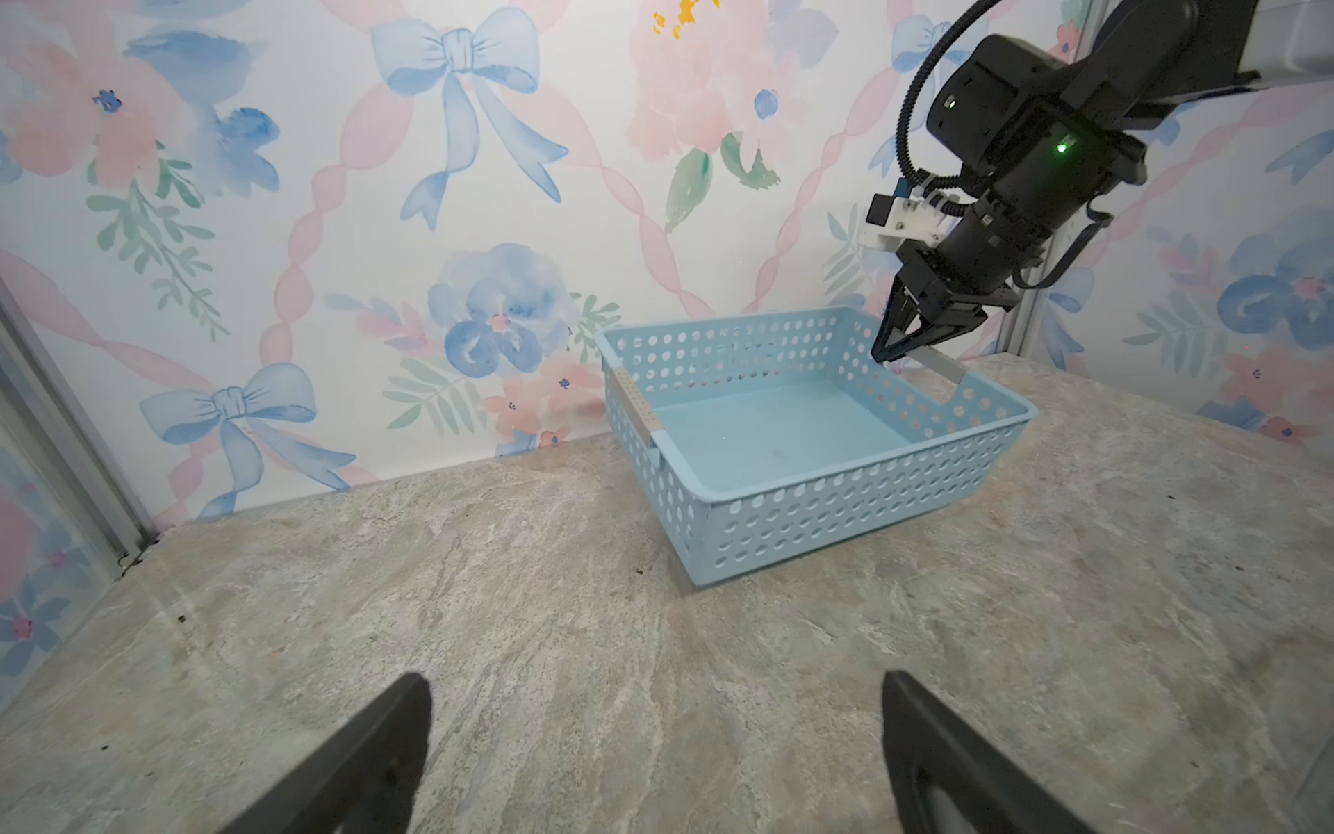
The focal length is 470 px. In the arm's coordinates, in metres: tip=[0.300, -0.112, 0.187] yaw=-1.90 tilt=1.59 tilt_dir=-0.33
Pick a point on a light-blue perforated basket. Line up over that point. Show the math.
Light-blue perforated basket: at (829, 512)
Spot straight below the gripper: below the picture
Offset right in the picture ~ 0.114 m
Offset up in the picture ~ 0.208 m
Picture right, in the arm's axes = (cos(yaw), sin(yaw)) = (cos(-1.90), sin(-1.90)) = (-0.323, -0.946)
Picture up, in the arm's axes = (-sin(yaw), cos(yaw)) = (0.946, -0.323)
Move = offset right * picture right + offset up * picture up = 0.114 * (-0.323, -0.946) + 0.208 * (0.946, -0.323) = (0.160, -0.175) m
Goal = tip + move = (0.300, -0.112) + (0.160, -0.175) = (0.460, -0.287) m
Distance to move = sqrt(0.160**2 + (-0.175)**2) = 0.237 m
Lined up before moving (within 0.02 m)? 0.237 >= 0.02, so no
